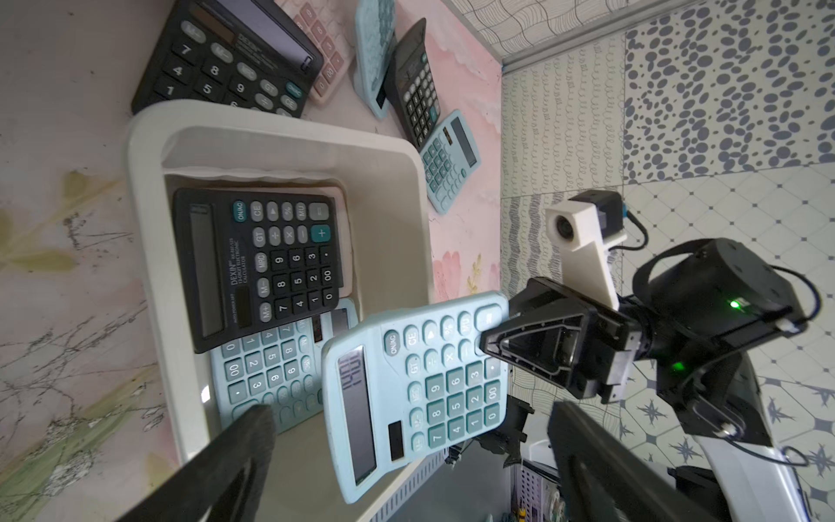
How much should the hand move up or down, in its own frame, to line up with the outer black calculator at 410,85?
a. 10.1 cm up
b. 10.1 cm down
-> a
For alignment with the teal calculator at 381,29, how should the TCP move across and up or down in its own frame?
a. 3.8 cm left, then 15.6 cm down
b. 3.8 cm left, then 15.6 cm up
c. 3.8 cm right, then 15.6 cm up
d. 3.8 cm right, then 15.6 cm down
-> b
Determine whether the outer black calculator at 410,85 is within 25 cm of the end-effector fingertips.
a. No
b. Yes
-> a
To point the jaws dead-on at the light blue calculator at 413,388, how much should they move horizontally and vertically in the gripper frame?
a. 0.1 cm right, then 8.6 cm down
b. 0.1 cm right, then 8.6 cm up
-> a
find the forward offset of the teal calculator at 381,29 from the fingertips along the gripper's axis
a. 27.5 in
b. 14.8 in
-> b
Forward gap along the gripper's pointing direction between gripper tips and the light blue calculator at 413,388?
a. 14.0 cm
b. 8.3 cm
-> b
